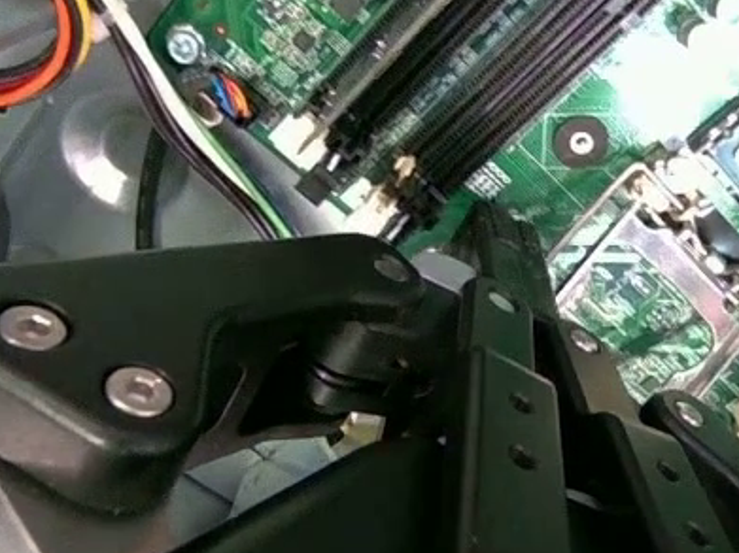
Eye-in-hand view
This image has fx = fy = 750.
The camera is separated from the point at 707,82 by 151 millimetres.
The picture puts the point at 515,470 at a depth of 80 millimetres.
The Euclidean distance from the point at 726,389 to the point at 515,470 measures 135 millimetres.
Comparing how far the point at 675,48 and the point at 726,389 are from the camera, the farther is the point at 726,389.
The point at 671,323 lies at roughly 180 millimetres from the camera.
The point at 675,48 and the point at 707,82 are 11 millimetres apart.
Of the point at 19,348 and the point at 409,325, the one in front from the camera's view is the point at 19,348.
